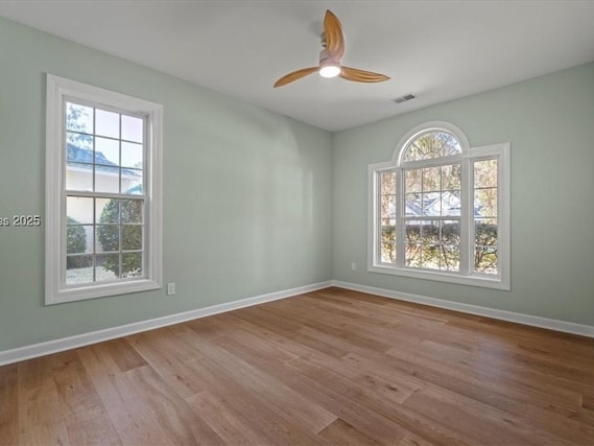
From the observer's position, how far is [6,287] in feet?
7.76

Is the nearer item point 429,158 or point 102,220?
point 102,220

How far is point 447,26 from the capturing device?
2.50m

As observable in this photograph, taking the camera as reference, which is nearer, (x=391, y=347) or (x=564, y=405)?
(x=564, y=405)

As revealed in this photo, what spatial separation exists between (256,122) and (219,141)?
2.23ft

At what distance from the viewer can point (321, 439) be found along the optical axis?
159 cm

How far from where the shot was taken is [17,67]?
242 centimetres

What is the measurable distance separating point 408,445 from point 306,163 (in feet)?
13.0

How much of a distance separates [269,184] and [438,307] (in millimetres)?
2796

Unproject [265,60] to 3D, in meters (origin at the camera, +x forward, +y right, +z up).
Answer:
(3.00, -0.31, 1.60)

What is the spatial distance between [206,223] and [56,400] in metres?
2.09

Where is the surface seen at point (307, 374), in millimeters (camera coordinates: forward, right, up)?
(2246, 77, -1109)

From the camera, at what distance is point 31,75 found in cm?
249

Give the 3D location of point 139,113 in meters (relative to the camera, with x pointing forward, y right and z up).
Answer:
(3.16, -1.64, 1.14)

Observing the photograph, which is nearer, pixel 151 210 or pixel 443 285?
pixel 151 210

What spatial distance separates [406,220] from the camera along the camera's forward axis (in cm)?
454

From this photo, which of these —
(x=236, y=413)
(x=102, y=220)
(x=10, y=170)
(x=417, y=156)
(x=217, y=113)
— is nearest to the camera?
(x=236, y=413)

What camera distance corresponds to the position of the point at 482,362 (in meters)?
2.44

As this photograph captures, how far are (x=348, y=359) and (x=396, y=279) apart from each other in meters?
2.30

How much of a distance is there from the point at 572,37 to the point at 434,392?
10.2ft

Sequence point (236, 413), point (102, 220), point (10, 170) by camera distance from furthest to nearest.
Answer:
point (102, 220) > point (10, 170) > point (236, 413)

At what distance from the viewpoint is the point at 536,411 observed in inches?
72.0

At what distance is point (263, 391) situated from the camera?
2023 millimetres
